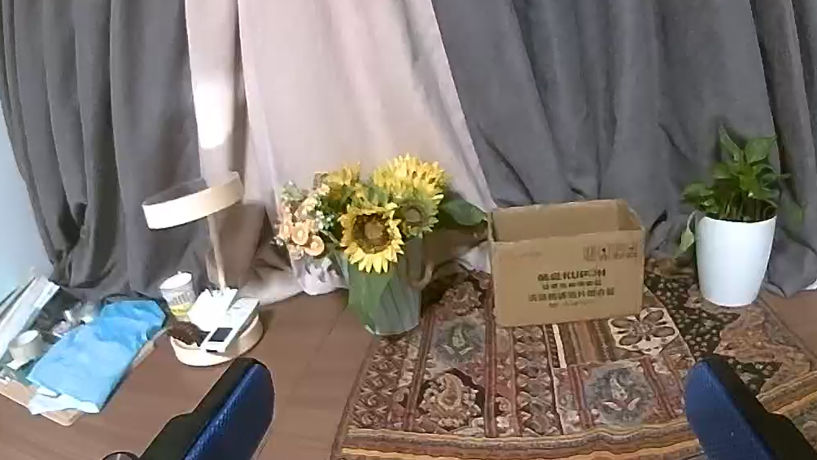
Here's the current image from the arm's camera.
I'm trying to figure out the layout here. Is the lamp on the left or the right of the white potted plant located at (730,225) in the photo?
Left

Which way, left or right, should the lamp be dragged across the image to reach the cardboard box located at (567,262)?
Right

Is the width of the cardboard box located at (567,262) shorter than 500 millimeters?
Yep

